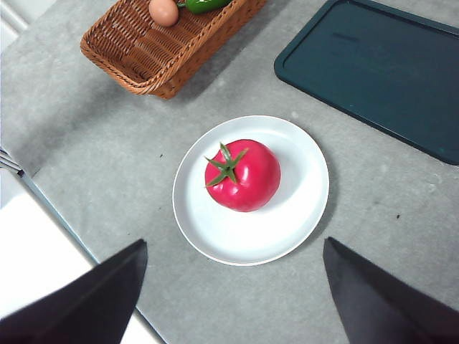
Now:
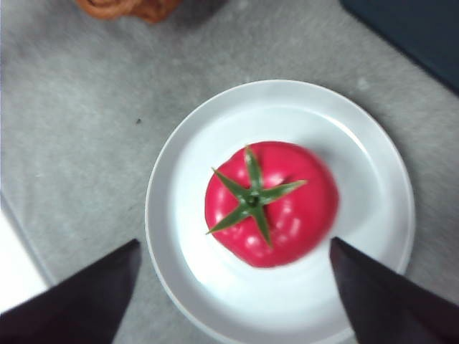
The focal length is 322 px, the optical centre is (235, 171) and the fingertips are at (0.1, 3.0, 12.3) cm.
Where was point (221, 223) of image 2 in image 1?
[211, 182]
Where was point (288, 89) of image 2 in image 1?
[252, 120]
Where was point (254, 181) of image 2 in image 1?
[227, 159]
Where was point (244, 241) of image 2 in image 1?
[228, 191]
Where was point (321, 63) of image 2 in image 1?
[270, 107]
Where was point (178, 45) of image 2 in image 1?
[184, 109]
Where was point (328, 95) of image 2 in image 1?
[274, 120]
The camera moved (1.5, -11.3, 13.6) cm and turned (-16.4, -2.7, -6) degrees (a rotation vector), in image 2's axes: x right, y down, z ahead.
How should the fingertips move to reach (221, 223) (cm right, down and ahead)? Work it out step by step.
Match in image 1: (211, 182)
Lens distortion: small
Corrected for the turn = (211, 182) rotated by (16.4, 2.7, 6) degrees = (230, 86)
Shift in y = 86 - 223 = -137 px
Pixels from centre = 86 - 171 = -85 px
Depth = (focal length × move down - pixels from centre × move ahead) / shift = (322 × (-11.3) - (-85) × 13.6) / (-137) = (-3638.6 - (-1156)) / (-137) = -2482.6 / (-137) = 18.1 cm
Right of the camera = (x - centre x) × depth / focal length = (221 - 235) × 18.1 / 322 = -0.8 cm
Down from the camera = (y - centre y) × depth / focal length = (223 - 171) × 18.1 / 322 = 2.9 cm
From the fingertips = (right, down, depth) - fingertips = (-0.8, 2.9, 18.1) - (0.1, 3.0, 12.3) = (-0.9, -0.1, 5.8) cm
Between the fingers? no
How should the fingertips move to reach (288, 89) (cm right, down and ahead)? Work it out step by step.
Match in image 1: (252, 120)
Lens distortion: small
Corrected for the turn = (252, 120) rotated by (16.4, 2.7, 6) degrees = (281, 21)
Shift in y = 21 - 89 = -68 px
Pixels from centre = 21 - 171 = -150 px
Depth = (focal length × move down - pixels from centre × move ahead) / shift = (322 × (-11.3) - (-150) × 13.6) / (-68) = (-3638.6 - (-2040)) / (-68) = -1598.6 / (-68) = 23.5 cm
Right of the camera = (x - centre x) × depth / focal length = (288 - 235) × 23.5 / 322 = 3.9 cm
Down from the camera = (y - centre y) × depth / focal length = (89 - 171) × 23.5 / 322 = -6.0 cm
From the fingertips = (right, down, depth) - fingertips = (3.9, -6.0, 23.5) - (0.1, 3.0, 12.3) = (3.8, -9.0, 11.2) cm
Between the fingers? no
